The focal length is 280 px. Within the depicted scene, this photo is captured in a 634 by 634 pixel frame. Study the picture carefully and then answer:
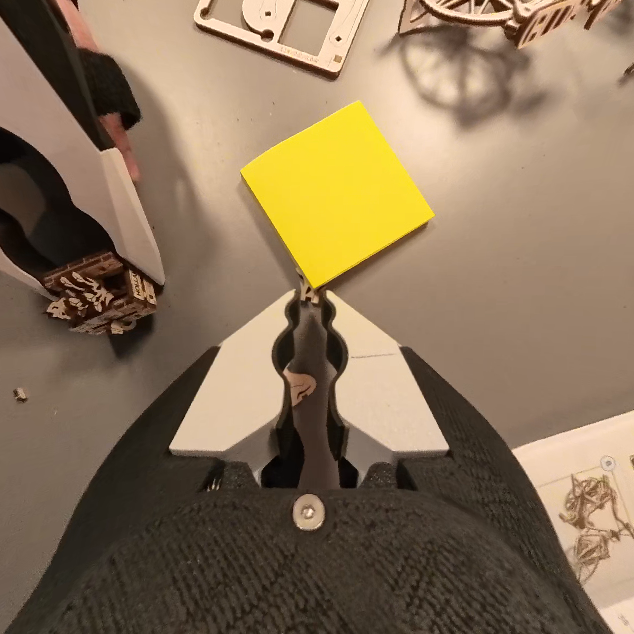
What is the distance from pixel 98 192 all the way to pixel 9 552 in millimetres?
194

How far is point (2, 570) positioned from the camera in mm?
143

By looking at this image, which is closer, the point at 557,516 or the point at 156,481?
the point at 156,481

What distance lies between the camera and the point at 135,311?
0.448ft

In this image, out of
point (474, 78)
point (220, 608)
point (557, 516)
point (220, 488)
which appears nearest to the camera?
point (220, 608)

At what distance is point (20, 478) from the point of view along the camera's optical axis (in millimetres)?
146

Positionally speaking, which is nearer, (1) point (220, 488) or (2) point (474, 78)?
(1) point (220, 488)

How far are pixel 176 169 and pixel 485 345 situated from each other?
20.0 cm

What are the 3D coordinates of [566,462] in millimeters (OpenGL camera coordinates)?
(126, -74, -144)

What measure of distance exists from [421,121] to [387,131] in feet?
0.068

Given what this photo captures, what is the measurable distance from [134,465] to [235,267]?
0.113 meters

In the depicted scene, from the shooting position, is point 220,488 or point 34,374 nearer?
point 220,488

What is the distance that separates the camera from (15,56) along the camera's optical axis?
0.088m

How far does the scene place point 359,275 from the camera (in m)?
0.157

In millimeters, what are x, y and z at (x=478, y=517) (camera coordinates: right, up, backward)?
(30, -38, -53)

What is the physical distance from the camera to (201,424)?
0.069m

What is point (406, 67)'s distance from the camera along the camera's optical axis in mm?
164

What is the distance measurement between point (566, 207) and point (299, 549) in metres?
0.210

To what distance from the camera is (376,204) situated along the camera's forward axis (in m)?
0.152

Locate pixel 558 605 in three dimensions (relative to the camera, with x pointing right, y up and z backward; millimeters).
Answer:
(37, -44, -43)

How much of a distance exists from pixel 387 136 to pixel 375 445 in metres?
0.167

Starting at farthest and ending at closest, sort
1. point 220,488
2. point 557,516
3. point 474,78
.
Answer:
point 474,78
point 557,516
point 220,488

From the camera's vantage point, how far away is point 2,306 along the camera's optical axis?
0.497 feet
